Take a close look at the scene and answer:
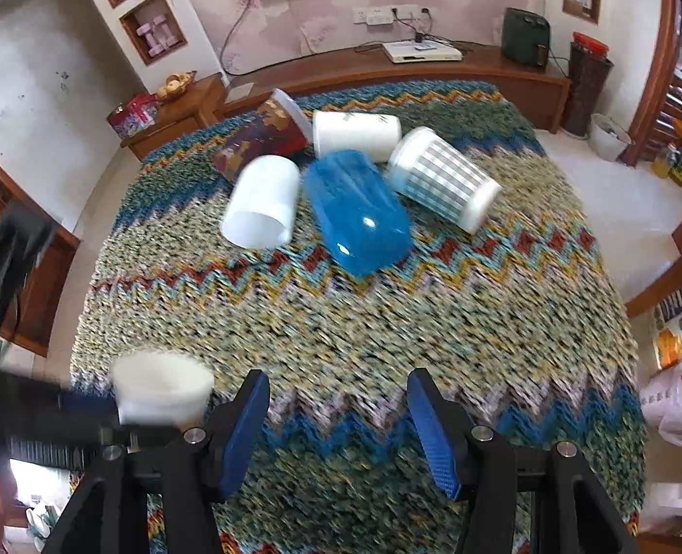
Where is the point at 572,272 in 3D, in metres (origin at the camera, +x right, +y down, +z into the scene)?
(0.215, -0.009, 0.220)

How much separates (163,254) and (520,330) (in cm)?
38.8

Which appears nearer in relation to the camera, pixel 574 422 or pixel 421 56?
pixel 574 422

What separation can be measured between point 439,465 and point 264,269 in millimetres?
242

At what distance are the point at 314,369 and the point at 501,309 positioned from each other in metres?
0.160

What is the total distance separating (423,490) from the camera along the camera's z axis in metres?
0.169

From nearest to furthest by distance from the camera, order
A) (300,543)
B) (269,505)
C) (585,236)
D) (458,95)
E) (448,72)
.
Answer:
(300,543), (269,505), (585,236), (458,95), (448,72)

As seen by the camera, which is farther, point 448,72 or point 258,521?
point 448,72

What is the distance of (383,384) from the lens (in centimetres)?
21.3

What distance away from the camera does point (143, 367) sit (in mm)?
150

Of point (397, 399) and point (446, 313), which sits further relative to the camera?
point (446, 313)

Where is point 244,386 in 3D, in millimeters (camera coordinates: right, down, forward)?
(-37, 41, 104)

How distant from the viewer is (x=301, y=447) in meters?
0.201

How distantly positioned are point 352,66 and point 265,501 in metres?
1.465

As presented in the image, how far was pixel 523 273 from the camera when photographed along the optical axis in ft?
0.758

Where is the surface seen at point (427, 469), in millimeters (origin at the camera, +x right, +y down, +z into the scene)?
(63, 136, 176)

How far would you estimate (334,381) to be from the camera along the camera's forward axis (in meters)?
0.221

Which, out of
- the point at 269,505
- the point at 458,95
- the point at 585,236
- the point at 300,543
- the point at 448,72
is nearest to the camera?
the point at 300,543

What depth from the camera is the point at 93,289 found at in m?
0.333

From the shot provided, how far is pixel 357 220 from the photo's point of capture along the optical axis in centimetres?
22.9

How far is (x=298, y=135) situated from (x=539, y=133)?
5.186 feet

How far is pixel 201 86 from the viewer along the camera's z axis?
1.139 metres

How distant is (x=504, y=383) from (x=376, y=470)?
11.6 centimetres
